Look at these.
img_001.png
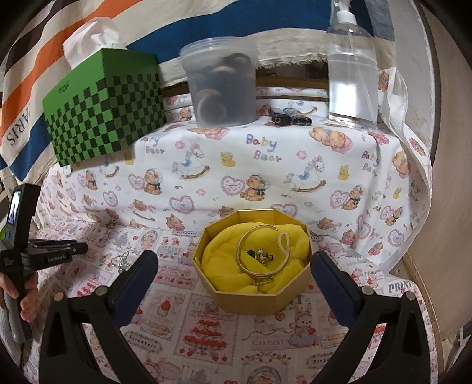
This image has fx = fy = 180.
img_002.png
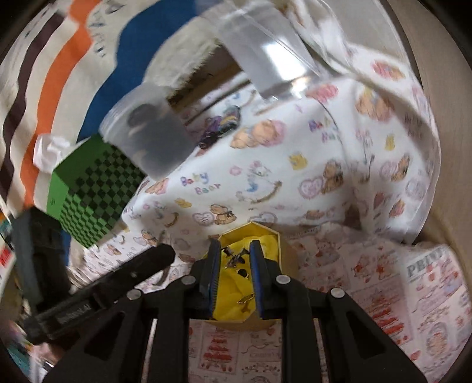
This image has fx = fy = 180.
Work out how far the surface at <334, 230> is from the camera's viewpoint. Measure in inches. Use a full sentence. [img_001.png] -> In camera coordinates, the surface at <334, 230> has a depth of 8.5 inches.
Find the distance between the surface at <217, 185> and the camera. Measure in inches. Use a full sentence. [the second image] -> In camera coordinates, the surface at <217, 185> has a depth of 6.7 inches.
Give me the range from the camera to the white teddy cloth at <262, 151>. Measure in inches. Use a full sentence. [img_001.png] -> The distance from the camera to the white teddy cloth at <262, 151> is 6.8 inches.
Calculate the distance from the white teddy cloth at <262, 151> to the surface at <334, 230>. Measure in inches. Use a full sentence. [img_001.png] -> Going straight from the white teddy cloth at <262, 151> to the surface at <334, 230> covers 5.8 inches.
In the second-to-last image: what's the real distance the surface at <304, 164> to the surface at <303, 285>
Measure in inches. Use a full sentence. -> Measured point to point, the surface at <304, 164> and the surface at <303, 285> are 4.7 inches apart.
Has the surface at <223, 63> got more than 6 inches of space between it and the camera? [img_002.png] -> Yes.
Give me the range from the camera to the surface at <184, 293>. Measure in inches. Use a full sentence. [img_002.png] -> From where the picture was taken, the surface at <184, 293> is about 2.7 inches away.
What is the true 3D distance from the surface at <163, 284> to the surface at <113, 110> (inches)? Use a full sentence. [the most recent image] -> As the crow flies, the surface at <163, 284> to the surface at <113, 110> is 11.4 inches.
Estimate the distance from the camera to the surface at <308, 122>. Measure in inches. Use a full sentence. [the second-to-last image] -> The surface at <308, 122> is at a depth of 6.8 inches.
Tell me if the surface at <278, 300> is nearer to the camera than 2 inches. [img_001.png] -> No.
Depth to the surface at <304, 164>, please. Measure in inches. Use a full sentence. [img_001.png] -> From where the picture was taken, the surface at <304, 164> is about 6.7 inches away.
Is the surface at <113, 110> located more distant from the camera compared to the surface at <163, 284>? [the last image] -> No.
